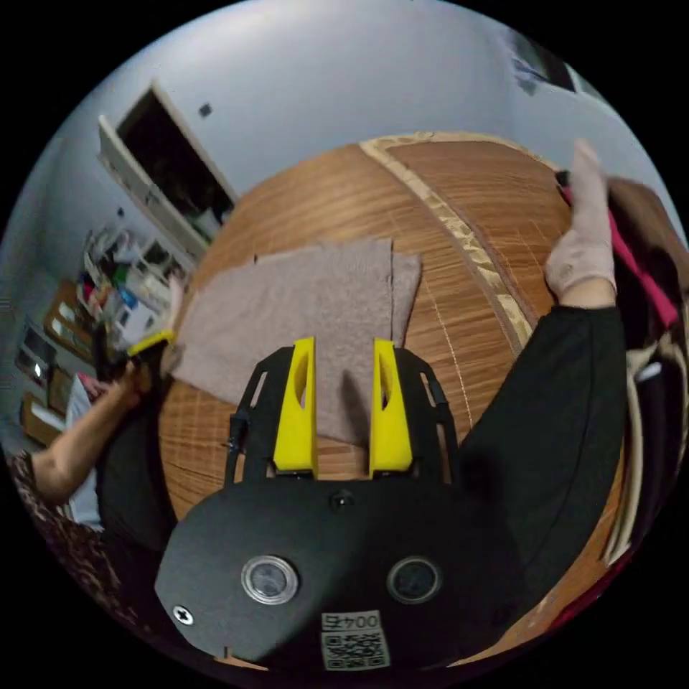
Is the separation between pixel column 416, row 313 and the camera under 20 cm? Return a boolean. false
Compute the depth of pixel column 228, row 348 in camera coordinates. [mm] approx. 451 mm
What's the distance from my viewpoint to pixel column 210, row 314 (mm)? approx. 547 mm
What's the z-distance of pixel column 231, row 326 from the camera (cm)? approx. 48.0 cm
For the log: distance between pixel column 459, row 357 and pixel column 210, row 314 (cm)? approx. 67.3 cm
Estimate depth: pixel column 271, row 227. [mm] approx. 704 mm
